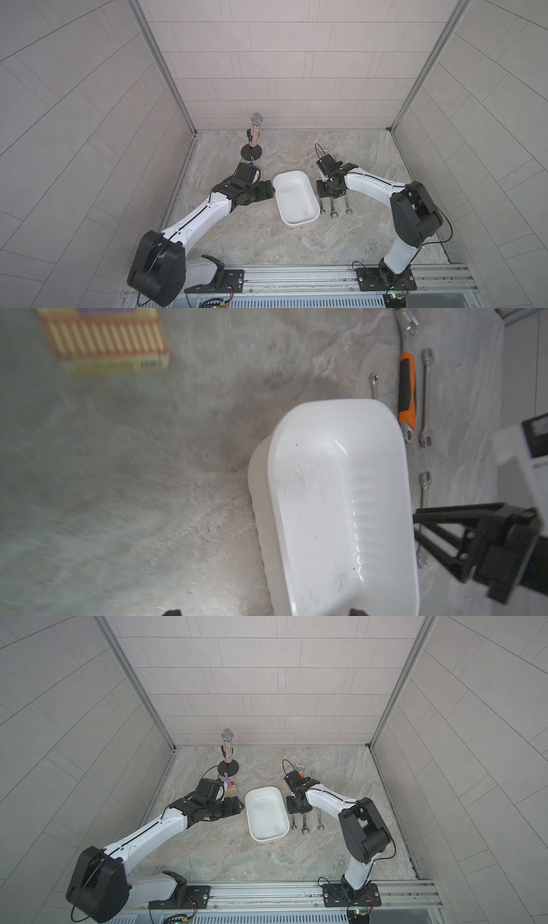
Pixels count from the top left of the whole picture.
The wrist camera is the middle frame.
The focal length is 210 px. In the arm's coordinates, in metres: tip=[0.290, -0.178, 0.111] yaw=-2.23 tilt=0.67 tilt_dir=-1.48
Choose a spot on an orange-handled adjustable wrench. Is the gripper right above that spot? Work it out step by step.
Orange-handled adjustable wrench: at (406, 390)
Where the gripper would land: (210, 552)
Offset right in the picture: about 0.264 m
Offset up in the picture: about 0.177 m
Picture right, in the arm's axes = (cos(yaw), sin(yaw)) = (cos(-2.23), sin(-2.23)) = (-0.612, -0.790)
Picture up, in the arm's axes = (-sin(yaw), cos(yaw)) = (0.790, -0.612)
Move = offset right * picture right + offset up * picture up = 0.264 * (-0.612, -0.790) + 0.177 * (0.790, -0.612) = (-0.022, -0.317) m
Goal = tip + move = (0.290, -0.178) + (-0.022, -0.317) = (0.268, -0.495) m
Length of the move = sqrt((-0.022)^2 + (-0.317)^2) = 0.318 m
Lined up (within 0.02 m)? 0.318 >= 0.02, so no
